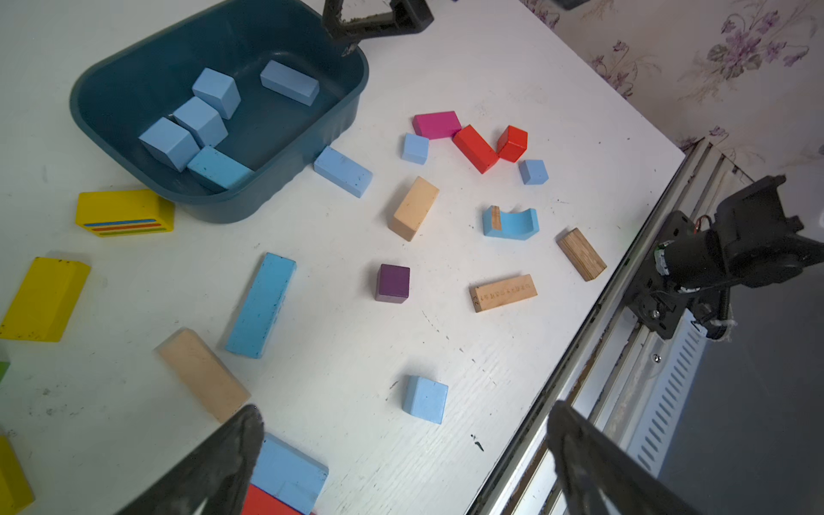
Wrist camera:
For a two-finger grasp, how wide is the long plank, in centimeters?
Around 3.2 cm
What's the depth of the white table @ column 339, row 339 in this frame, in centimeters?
Around 28.0 cm
